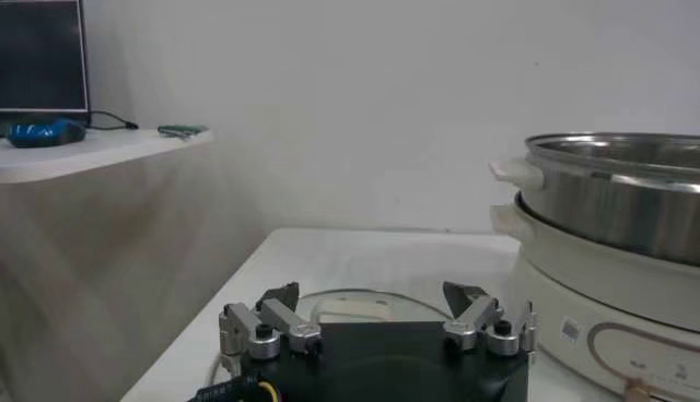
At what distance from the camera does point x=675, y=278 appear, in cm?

27.7

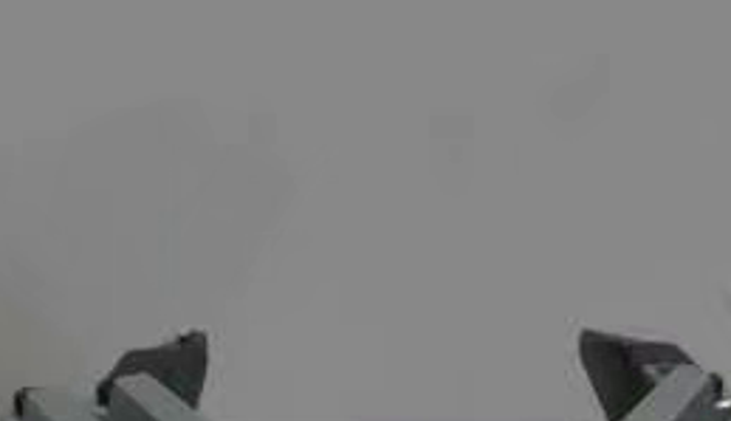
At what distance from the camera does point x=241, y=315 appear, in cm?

66.8

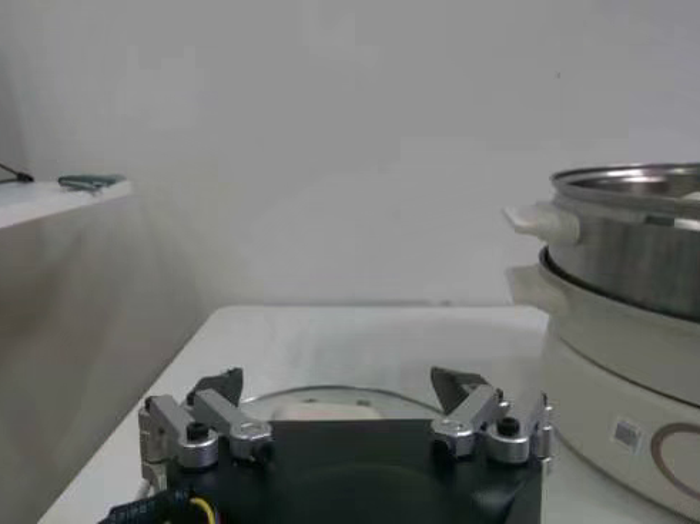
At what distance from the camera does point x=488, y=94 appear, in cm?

65.5

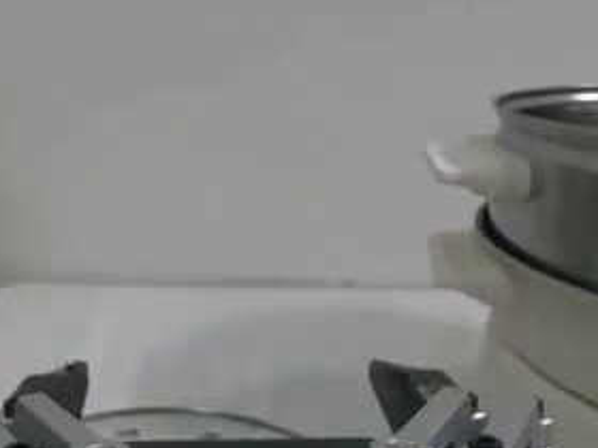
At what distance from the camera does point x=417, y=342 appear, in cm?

63.0

